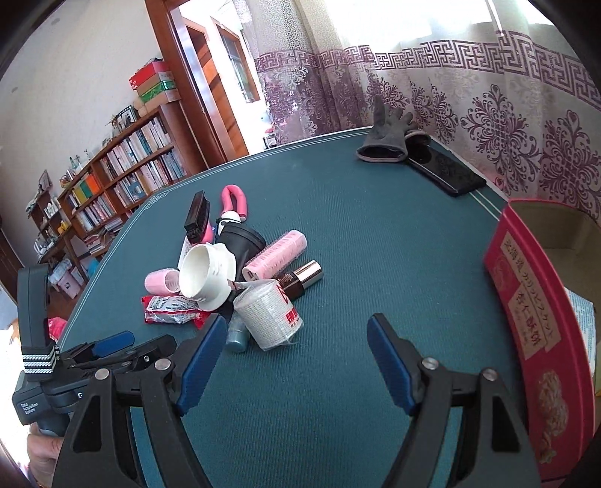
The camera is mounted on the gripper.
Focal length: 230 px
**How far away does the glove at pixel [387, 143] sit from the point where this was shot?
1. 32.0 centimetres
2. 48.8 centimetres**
1

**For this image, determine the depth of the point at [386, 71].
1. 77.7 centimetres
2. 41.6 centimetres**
2

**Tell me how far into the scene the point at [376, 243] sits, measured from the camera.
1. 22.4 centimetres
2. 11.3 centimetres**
1

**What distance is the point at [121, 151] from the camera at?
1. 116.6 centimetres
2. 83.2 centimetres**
1

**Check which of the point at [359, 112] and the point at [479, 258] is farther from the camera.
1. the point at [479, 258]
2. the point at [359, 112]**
2

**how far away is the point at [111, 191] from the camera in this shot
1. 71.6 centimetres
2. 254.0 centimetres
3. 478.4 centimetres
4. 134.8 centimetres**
4

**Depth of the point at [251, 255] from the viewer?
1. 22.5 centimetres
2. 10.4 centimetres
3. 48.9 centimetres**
1

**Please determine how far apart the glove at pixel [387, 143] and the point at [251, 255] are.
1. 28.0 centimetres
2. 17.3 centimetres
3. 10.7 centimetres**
1

